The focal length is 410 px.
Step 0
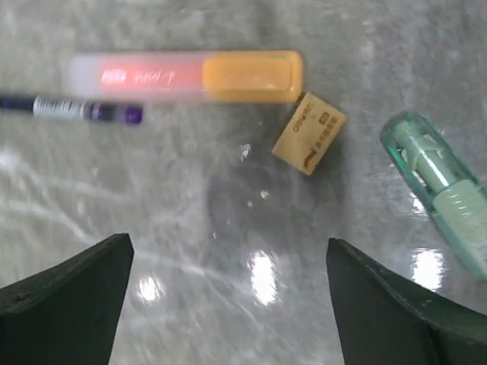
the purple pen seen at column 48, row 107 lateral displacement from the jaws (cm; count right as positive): -10.1
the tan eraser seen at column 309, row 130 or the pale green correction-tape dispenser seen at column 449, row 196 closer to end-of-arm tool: tan eraser
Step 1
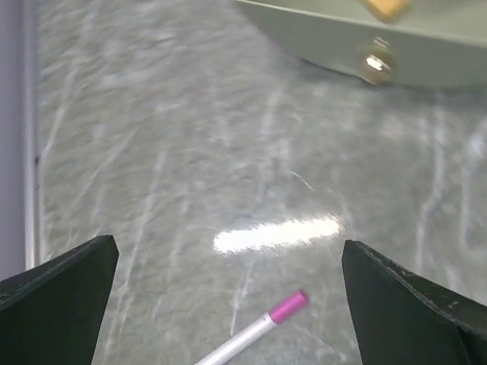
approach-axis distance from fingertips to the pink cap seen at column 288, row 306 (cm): 5.8
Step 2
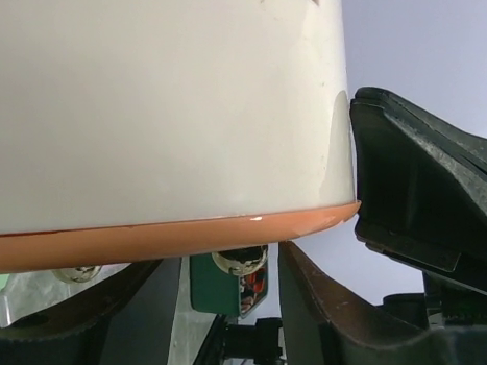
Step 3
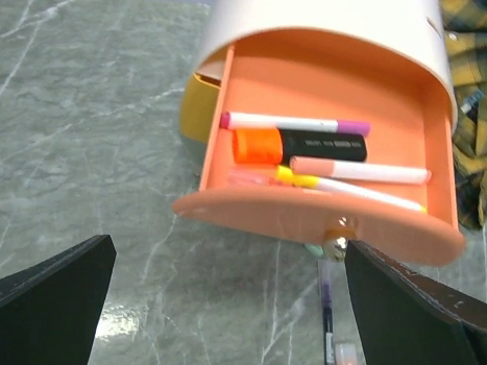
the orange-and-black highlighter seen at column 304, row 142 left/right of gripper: right
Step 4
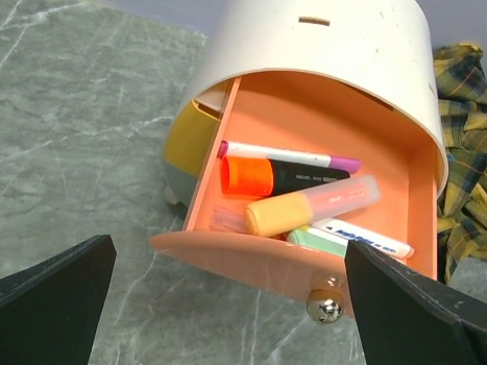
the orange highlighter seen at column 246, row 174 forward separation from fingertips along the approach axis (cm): 10.4
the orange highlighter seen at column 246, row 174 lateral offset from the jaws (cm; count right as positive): 0.6
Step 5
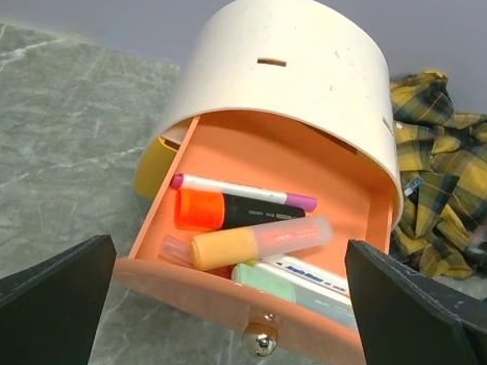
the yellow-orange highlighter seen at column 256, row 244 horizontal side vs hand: right
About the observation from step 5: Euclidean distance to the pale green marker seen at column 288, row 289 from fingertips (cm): 14.4
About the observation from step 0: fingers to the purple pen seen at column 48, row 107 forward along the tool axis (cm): 9.4
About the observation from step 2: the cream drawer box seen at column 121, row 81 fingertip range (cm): 9.2
